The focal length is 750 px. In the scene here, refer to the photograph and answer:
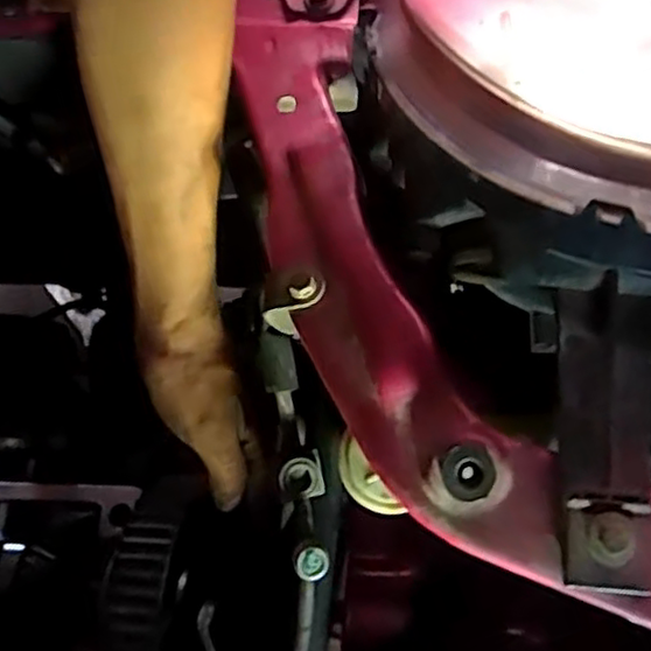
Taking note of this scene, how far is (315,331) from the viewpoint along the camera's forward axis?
0.339 meters

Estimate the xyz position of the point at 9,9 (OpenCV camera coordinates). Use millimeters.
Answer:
(-178, -181, 439)

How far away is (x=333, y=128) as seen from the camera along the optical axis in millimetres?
389

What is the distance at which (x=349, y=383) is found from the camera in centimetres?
32.7

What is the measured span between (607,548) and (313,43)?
28.8cm

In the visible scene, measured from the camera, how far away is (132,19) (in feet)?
1.137

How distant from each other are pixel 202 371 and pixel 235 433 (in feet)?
0.120

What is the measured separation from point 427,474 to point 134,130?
21.5 centimetres

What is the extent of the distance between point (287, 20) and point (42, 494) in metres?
0.303

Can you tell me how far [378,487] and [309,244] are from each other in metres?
0.118

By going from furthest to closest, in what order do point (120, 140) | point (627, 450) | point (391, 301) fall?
point (120, 140), point (391, 301), point (627, 450)

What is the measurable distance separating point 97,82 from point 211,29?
0.060 m

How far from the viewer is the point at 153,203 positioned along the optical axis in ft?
1.283

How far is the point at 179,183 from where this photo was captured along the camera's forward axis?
1.264ft

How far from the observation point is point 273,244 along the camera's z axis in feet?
1.185

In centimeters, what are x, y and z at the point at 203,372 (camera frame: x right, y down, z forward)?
(-6.1, 2.2, 40.8)

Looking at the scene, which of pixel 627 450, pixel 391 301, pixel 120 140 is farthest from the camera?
pixel 120 140

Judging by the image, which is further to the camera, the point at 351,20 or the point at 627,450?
the point at 351,20

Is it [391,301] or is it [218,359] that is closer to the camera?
[391,301]

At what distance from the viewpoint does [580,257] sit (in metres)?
0.281

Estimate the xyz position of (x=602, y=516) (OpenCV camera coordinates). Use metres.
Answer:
(0.100, 0.068, 0.272)

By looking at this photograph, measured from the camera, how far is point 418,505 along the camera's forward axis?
30.2 cm
